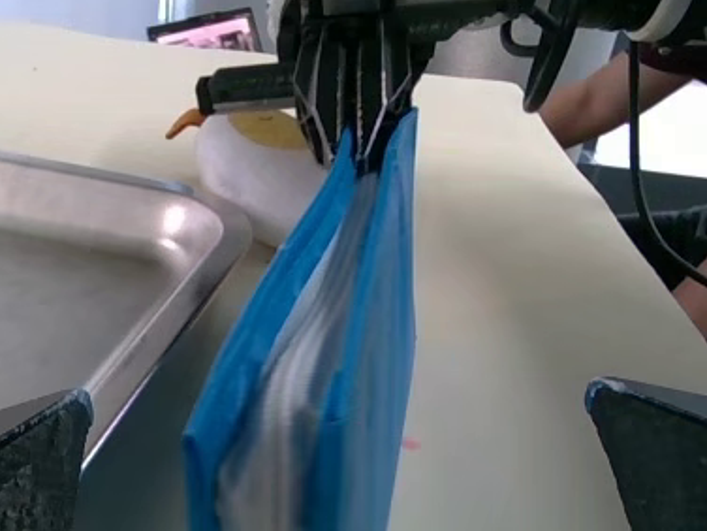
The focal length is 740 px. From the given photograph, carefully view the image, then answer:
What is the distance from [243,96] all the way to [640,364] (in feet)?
0.57

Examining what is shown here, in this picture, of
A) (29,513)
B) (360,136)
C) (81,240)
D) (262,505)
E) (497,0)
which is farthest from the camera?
(81,240)

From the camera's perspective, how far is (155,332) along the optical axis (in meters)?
0.21

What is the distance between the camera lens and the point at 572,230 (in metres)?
0.38

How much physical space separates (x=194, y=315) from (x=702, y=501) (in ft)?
0.55

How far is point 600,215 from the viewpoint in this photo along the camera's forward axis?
0.41 meters

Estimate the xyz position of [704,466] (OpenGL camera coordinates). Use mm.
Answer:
(36, -21, -78)

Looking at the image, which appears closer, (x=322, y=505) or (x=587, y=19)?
(x=322, y=505)

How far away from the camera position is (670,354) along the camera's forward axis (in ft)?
0.93

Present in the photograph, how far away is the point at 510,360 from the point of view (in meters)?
0.26

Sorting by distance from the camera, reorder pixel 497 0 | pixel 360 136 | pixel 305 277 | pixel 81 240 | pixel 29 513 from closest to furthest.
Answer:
pixel 29 513 → pixel 305 277 → pixel 360 136 → pixel 497 0 → pixel 81 240

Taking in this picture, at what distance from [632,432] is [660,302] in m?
0.25

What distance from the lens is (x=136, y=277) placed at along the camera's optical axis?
28.1 cm

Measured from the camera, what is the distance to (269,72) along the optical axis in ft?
0.91

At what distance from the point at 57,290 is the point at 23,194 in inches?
2.66

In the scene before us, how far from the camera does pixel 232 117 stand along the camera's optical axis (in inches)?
12.31

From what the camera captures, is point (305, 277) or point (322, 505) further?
point (305, 277)

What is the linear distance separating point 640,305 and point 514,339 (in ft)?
0.24

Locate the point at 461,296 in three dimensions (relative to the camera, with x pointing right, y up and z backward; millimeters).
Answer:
(43, -13, -303)

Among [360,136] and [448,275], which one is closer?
[360,136]

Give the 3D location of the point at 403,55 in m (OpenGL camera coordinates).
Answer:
(0.015, 0.066, -0.246)

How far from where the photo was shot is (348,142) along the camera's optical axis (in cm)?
21.0
